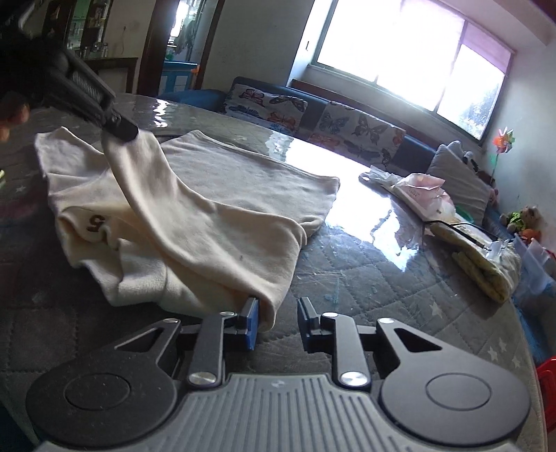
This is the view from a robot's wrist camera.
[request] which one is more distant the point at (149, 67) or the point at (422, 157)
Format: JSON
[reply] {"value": "point at (149, 67)"}
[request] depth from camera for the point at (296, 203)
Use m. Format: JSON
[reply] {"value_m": 0.32}
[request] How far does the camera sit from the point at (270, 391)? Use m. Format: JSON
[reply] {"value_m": 0.05}
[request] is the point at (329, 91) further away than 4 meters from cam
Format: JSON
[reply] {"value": false}
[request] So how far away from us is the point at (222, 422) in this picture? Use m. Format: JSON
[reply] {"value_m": 0.04}
